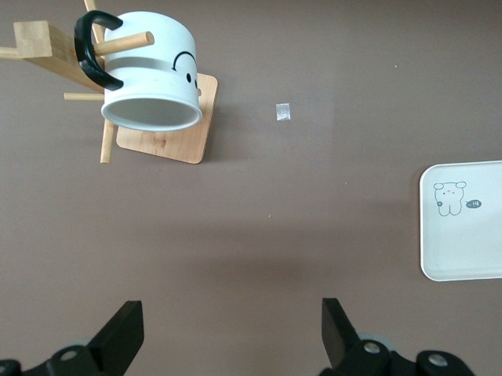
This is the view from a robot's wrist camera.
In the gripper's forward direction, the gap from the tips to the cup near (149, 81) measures 0.11 m.
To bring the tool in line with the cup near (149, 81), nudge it left.
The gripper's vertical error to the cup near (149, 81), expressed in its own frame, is 0.15 m up.
